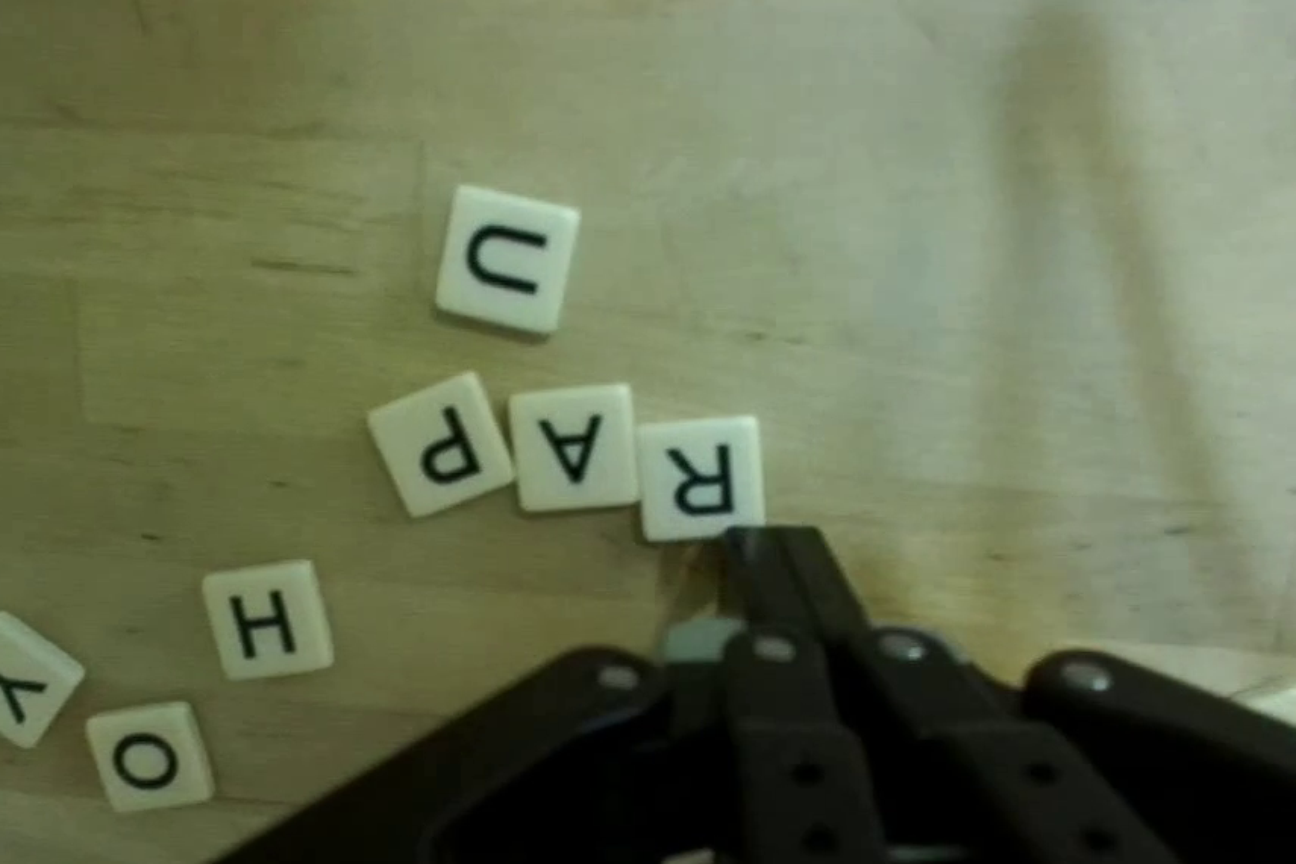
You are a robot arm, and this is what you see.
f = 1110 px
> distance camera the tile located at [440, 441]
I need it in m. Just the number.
0.173
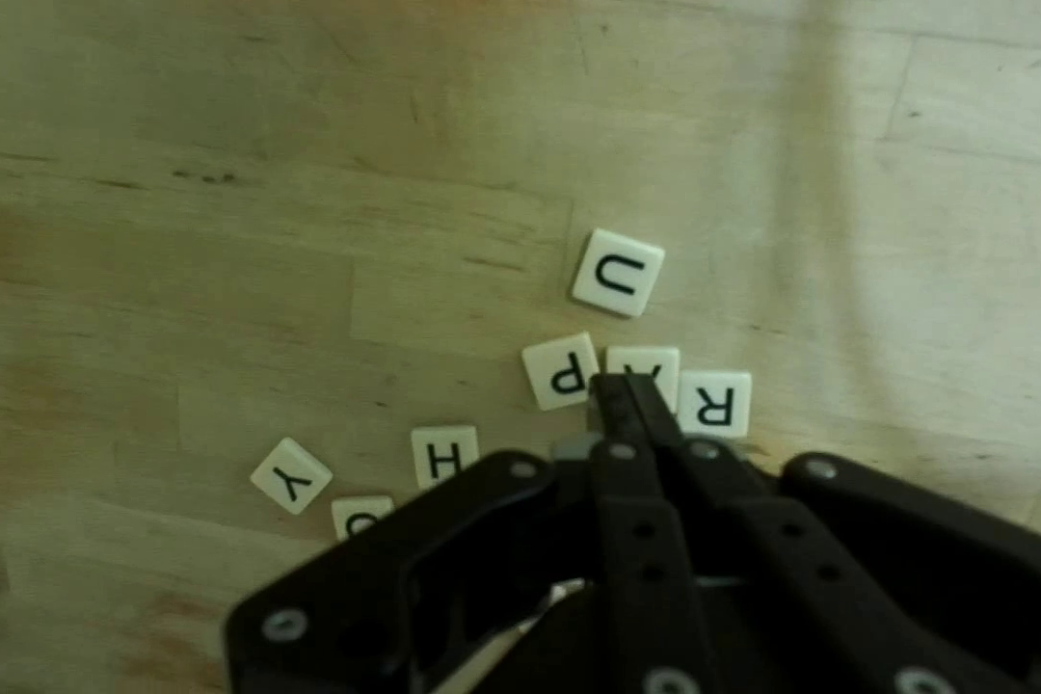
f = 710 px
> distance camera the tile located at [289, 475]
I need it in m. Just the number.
0.211
